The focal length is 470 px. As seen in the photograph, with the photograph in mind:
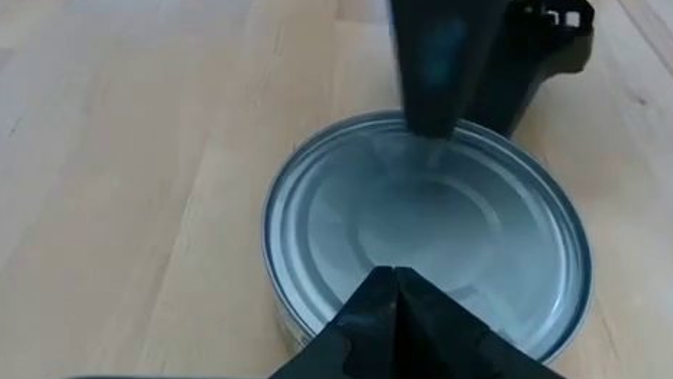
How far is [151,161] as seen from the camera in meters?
0.150

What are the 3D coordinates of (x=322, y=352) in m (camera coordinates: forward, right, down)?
(0.065, -0.002, 0.023)

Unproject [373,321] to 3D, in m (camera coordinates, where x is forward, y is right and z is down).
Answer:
(0.076, 0.006, 0.022)

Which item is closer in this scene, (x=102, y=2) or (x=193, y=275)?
(x=193, y=275)

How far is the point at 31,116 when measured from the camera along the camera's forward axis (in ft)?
0.522

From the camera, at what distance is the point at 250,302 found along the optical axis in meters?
0.122

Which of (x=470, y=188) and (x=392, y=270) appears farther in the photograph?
(x=470, y=188)

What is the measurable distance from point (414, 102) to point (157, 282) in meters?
0.081

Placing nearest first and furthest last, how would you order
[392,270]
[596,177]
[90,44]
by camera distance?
[392,270] < [596,177] < [90,44]

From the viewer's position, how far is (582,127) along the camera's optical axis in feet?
0.583

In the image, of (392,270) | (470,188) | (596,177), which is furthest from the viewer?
(596,177)

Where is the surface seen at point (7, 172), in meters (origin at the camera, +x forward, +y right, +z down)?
(0.144, -0.100, -0.005)

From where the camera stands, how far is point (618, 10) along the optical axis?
0.237m

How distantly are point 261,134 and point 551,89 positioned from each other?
12.0cm

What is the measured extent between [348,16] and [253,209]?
4.44 inches

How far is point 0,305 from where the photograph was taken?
0.117 m

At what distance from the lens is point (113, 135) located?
0.156 meters

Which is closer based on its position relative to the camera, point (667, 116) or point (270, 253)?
point (270, 253)

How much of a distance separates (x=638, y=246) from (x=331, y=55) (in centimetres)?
13.0

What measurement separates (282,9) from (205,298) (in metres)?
0.140

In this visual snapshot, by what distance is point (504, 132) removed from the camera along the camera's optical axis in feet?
0.520

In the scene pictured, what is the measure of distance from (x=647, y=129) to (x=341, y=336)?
16.9cm

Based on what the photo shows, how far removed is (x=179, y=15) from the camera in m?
0.202
